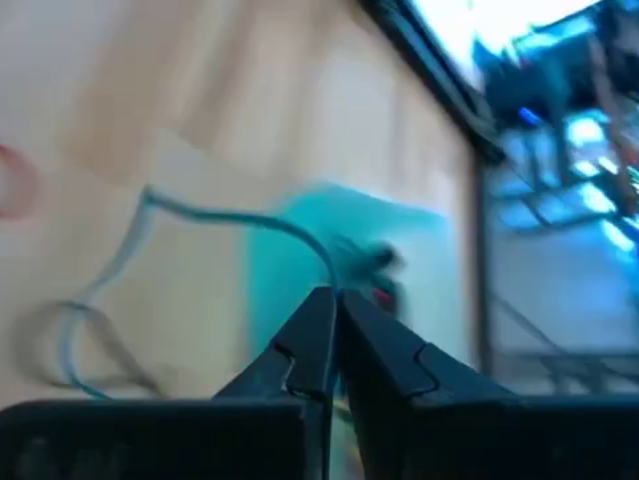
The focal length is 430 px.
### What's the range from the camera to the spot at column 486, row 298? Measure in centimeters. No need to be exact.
56

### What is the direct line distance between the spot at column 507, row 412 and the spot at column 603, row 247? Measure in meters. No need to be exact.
4.00

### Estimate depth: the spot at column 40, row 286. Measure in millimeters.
186

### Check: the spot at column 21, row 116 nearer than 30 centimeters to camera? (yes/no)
yes

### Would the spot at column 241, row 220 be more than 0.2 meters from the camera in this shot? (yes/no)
yes

